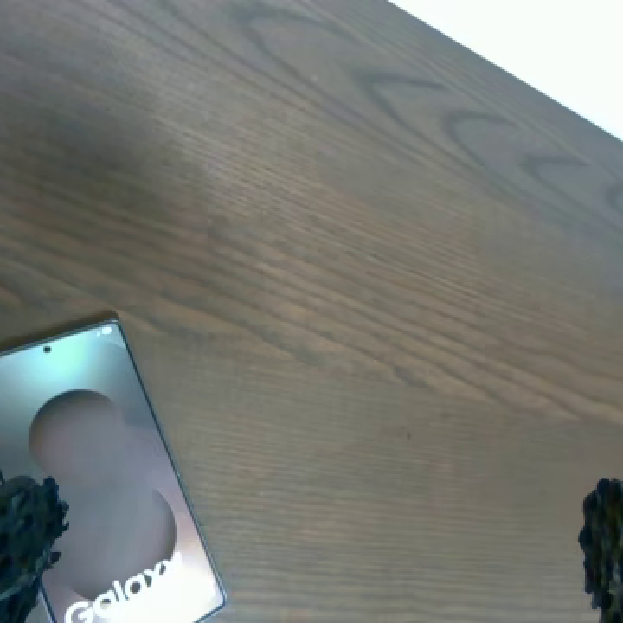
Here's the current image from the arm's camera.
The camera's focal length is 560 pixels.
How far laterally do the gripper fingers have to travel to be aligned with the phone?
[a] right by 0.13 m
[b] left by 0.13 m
[b]
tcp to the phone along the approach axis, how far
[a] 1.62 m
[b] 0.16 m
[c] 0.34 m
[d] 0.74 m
[b]
